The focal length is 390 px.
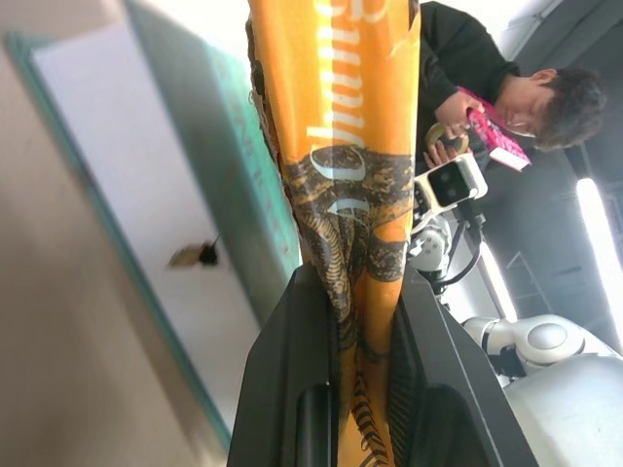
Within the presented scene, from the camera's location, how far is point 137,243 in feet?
0.382

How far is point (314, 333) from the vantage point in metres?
0.062

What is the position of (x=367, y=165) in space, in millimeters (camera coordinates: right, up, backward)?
(9, 11, -60)

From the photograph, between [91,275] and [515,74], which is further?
[515,74]

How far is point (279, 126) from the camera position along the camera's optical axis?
0.059 metres

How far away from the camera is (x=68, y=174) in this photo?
102 mm

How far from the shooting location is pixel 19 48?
96 millimetres

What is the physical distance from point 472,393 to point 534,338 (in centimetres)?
37.9

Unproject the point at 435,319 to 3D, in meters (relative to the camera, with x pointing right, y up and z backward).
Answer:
(0.021, -0.014, -0.064)

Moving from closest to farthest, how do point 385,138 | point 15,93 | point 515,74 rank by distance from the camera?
point 385,138
point 15,93
point 515,74

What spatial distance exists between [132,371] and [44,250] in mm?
40

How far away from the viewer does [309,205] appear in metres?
0.061

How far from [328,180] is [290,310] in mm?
23

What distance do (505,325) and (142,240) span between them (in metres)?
0.414

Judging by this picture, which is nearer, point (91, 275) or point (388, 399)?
point (388, 399)

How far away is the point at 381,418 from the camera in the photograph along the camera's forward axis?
75 mm

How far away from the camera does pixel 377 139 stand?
2.32 inches

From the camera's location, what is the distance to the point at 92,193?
0.353 feet

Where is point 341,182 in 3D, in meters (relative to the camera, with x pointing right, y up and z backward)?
(0.005, 0.008, -0.062)

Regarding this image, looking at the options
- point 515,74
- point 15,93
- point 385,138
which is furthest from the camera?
point 515,74

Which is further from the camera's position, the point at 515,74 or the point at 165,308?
the point at 515,74

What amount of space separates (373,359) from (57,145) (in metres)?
0.096

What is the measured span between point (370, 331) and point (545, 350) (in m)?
0.370
